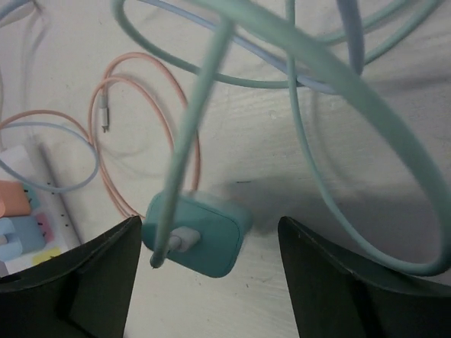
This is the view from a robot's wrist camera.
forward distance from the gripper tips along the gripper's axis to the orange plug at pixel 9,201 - 105 mm
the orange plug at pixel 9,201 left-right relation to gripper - left
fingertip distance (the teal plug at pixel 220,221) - 21 mm
